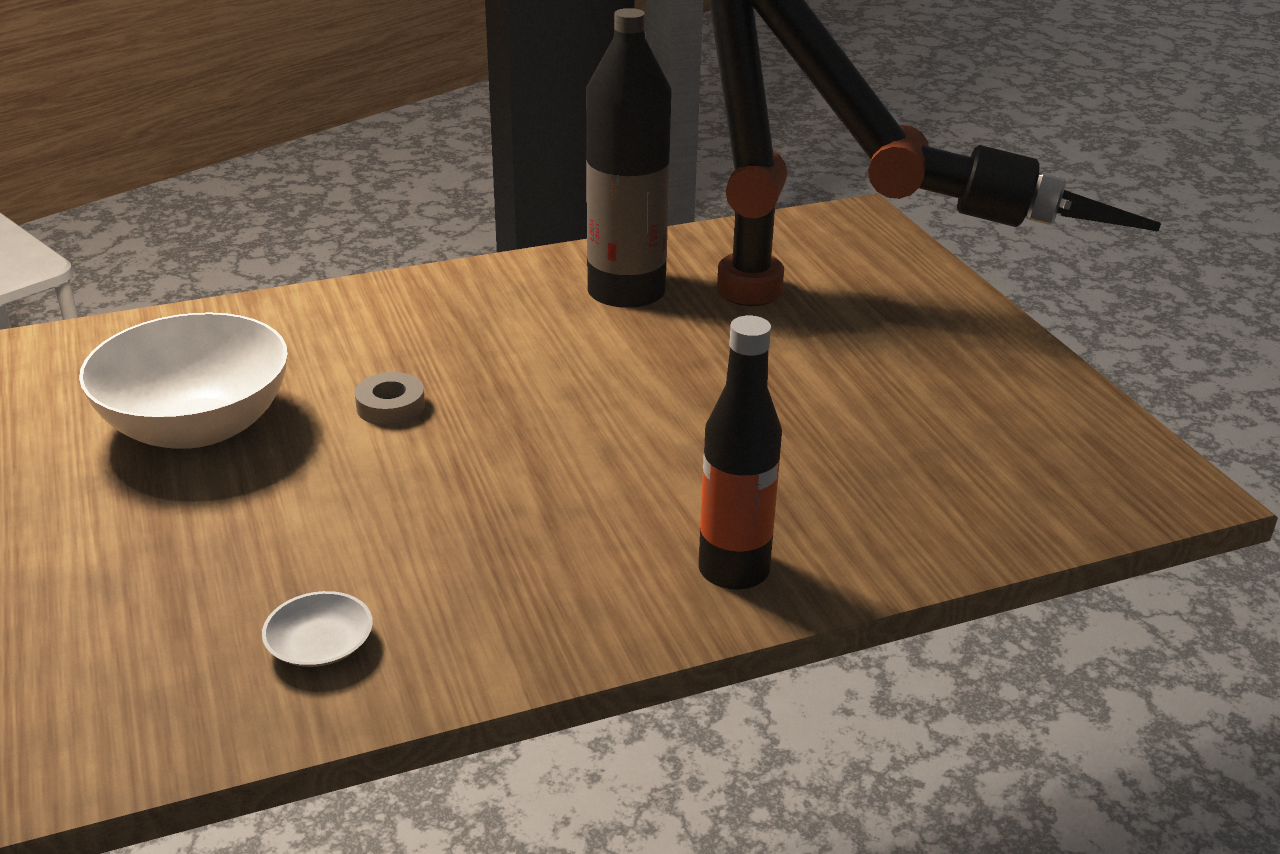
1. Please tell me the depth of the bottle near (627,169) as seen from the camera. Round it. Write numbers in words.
One hundred forty-four centimetres
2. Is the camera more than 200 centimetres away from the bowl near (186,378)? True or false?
False
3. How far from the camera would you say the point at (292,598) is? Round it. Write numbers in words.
One hundred ten centimetres
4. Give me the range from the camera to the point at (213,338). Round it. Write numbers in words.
One hundred thirty-seven centimetres
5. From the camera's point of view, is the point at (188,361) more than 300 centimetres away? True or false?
False
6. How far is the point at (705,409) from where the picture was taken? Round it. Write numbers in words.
One hundred thirty-six centimetres
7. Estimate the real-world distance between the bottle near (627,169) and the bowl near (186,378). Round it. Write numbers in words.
Forty-nine centimetres
